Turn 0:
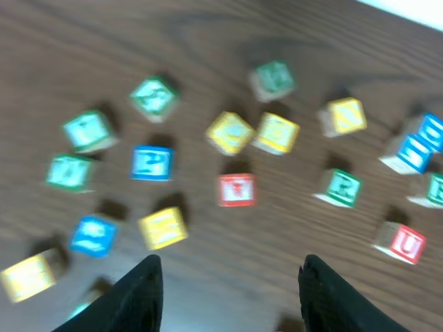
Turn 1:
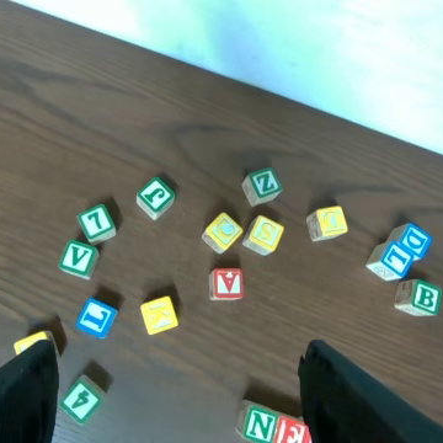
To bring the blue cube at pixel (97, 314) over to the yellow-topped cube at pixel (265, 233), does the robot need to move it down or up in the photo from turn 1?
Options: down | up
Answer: up
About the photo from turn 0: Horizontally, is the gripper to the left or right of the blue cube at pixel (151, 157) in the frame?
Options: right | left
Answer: right
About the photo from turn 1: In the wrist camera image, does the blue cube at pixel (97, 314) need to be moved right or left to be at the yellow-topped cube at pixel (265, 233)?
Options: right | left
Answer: right
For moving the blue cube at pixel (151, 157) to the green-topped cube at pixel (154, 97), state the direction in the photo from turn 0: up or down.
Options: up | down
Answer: up
